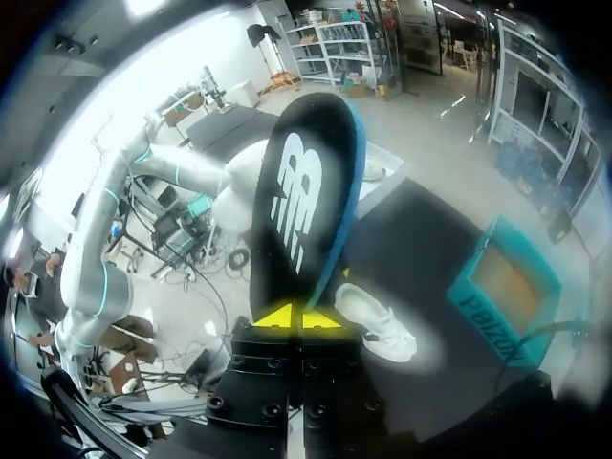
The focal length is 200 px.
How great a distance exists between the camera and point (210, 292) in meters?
1.64

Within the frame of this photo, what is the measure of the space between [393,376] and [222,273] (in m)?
1.62

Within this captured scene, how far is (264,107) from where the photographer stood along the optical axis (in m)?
3.63

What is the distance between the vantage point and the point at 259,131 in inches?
51.86

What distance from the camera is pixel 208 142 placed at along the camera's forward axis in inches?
61.01

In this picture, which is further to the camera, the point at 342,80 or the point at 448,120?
the point at 342,80

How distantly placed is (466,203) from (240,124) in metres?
2.17

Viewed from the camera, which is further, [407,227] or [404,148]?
[404,148]

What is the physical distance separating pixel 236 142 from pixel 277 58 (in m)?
4.01

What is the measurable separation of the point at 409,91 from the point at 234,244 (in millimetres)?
3909

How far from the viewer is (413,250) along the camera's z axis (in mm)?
585

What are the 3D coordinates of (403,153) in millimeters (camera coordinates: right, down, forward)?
(1145, -868, 1907)

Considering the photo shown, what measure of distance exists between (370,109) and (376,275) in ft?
9.64

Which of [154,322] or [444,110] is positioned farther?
[444,110]

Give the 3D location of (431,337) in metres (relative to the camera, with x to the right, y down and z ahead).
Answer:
(0.379, 0.302, 0.428)

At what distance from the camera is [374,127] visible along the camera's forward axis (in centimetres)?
228.4

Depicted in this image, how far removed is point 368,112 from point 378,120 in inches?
12.40

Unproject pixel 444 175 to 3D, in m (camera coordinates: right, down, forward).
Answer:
(1.466, -0.572, 1.606)

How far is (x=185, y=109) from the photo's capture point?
9.495ft

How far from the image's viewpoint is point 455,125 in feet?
6.27

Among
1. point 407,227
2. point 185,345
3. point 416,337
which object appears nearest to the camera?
point 416,337

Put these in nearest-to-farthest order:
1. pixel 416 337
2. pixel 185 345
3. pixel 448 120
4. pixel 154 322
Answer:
pixel 416 337, pixel 185 345, pixel 154 322, pixel 448 120

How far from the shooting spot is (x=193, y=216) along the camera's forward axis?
6.694 ft
